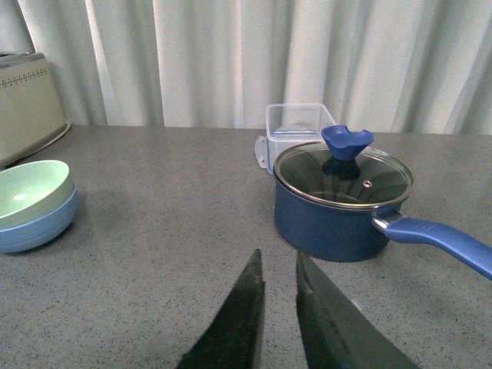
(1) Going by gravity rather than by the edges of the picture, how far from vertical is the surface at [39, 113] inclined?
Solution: approximately 1 degree
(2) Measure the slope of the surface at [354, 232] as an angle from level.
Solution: approximately 84 degrees
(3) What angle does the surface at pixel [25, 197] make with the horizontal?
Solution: approximately 55 degrees
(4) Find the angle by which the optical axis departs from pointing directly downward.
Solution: approximately 60 degrees
